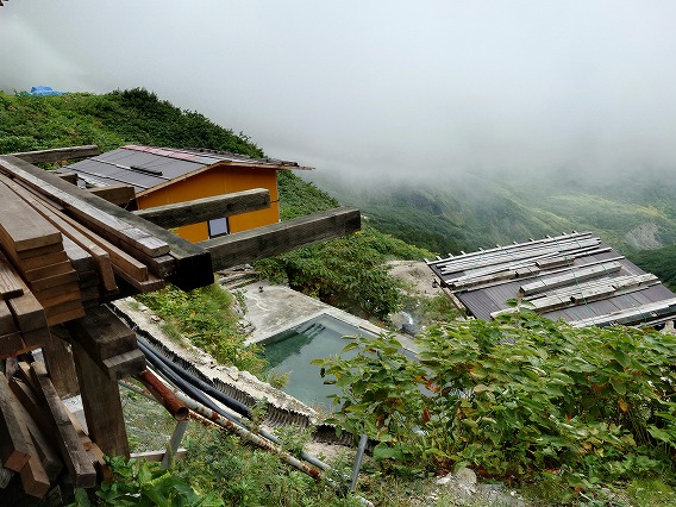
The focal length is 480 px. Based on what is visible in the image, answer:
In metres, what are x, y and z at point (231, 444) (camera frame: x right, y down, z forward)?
(-0.84, 1.50, 3.76)

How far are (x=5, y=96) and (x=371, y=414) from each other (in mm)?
30368

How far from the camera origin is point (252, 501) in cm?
324

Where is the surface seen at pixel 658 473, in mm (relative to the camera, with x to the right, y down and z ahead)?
(2740, 1875, 4047)

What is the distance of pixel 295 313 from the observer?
43.9 feet

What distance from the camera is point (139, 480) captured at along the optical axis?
2.39m

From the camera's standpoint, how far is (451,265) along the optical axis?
12.6 m

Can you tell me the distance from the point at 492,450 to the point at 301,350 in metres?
8.00

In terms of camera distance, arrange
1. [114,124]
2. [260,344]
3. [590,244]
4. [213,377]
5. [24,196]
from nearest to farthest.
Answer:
1. [24,196]
2. [213,377]
3. [260,344]
4. [590,244]
5. [114,124]

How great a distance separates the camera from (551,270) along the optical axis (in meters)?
12.2

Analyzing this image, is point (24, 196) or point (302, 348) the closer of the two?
point (24, 196)

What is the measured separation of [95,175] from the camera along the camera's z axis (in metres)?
14.8

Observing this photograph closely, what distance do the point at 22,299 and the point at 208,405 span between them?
2.75m

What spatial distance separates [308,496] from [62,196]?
2.68m

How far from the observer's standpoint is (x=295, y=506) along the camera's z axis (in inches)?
134

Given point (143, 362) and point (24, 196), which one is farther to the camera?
point (24, 196)

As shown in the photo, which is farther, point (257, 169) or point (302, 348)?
point (257, 169)

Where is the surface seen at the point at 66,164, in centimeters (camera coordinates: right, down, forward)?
(-1065, -347, 1880)

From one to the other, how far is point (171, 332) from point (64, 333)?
624 cm

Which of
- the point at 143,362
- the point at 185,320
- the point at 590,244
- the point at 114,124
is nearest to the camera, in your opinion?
the point at 143,362

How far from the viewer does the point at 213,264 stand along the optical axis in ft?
6.94

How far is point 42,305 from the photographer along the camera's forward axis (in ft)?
5.78

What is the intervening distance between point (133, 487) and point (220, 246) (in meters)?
1.40
